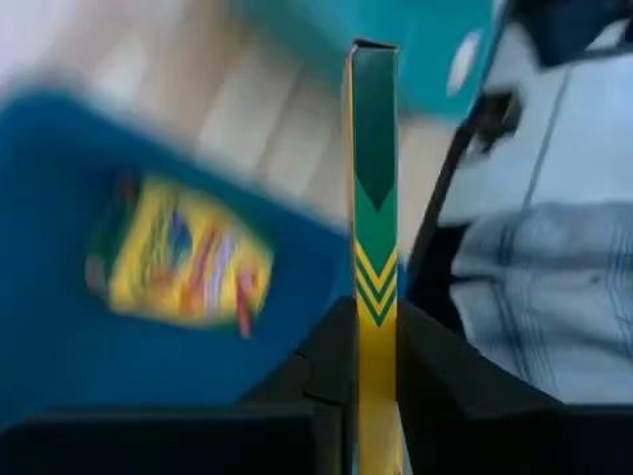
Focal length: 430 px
Next: depth of the spot at (102, 87) minus depth of the spot at (388, 347).
Answer:
Roughly 152 millimetres.
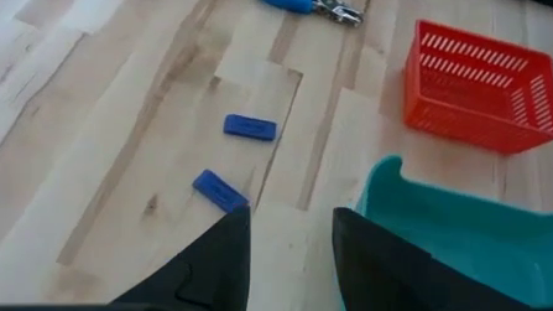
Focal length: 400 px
Next: depth of the red basket at pixel (488, 87) minus depth of the spot at (328, 244).
Answer:
Roughly 126 millimetres.
